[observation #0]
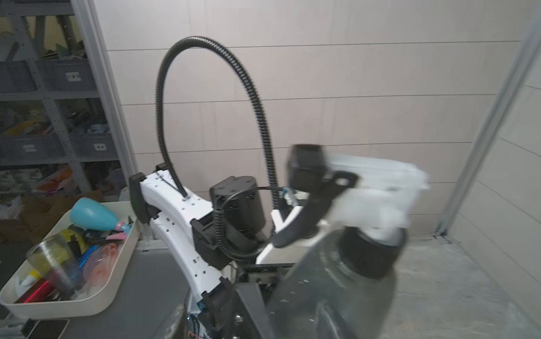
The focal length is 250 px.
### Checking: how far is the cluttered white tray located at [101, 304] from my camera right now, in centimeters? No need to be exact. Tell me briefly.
Estimated at 58 centimetres.

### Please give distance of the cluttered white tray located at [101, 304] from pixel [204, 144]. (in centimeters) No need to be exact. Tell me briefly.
45 centimetres or so.

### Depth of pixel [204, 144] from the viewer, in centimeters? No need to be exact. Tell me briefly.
Roughly 69 centimetres from the viewpoint.

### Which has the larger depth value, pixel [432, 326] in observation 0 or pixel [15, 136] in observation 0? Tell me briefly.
Pixel [15, 136] in observation 0, by depth.

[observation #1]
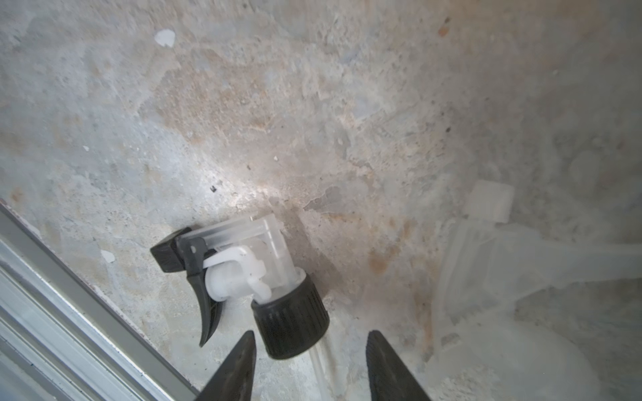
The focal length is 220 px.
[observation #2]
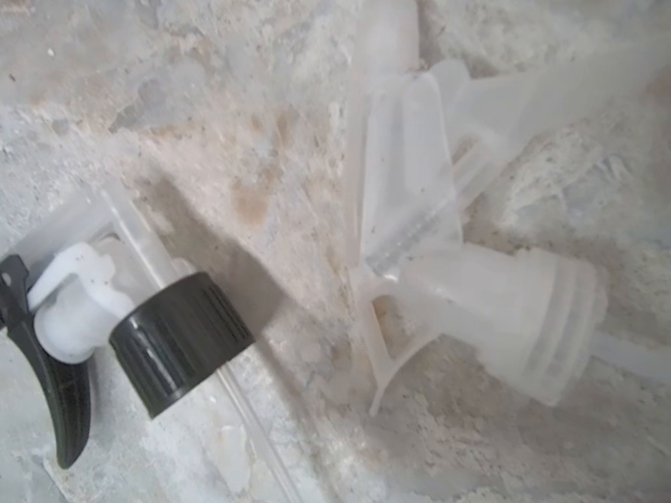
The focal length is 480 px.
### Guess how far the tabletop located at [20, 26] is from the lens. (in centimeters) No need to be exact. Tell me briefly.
Roughly 13 centimetres.

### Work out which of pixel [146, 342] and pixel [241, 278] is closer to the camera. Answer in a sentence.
Pixel [146, 342] is the nearer one.

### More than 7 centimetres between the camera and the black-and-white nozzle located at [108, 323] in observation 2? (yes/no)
yes

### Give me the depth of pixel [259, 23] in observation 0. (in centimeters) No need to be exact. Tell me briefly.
Around 57 centimetres.

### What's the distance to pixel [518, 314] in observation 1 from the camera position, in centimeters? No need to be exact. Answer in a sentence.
Its depth is about 11 centimetres.

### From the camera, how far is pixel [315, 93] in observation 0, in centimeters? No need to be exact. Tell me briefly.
66 centimetres or so.

